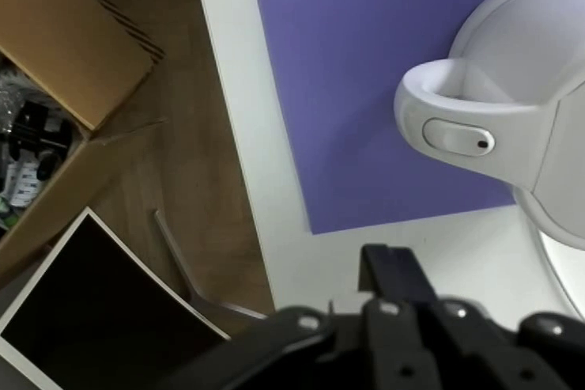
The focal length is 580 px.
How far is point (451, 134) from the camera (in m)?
0.309
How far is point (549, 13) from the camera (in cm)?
34.5
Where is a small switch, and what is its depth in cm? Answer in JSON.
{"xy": [456, 138], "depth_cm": 30.9}
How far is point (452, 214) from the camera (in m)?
0.523
